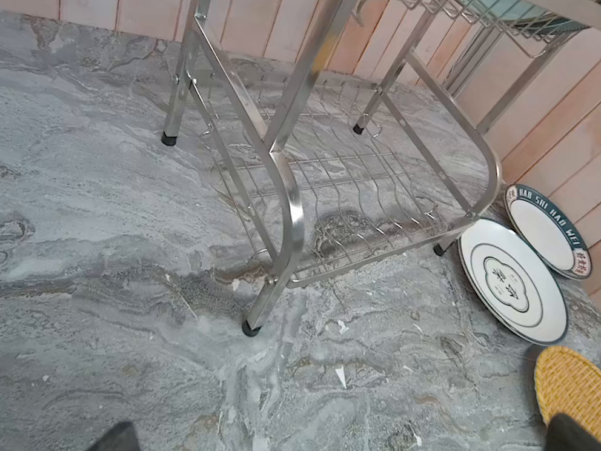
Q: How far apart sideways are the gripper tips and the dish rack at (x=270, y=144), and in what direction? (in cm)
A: Left by 4.9cm
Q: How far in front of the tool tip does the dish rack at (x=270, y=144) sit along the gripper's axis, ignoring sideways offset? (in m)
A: About 0.226m
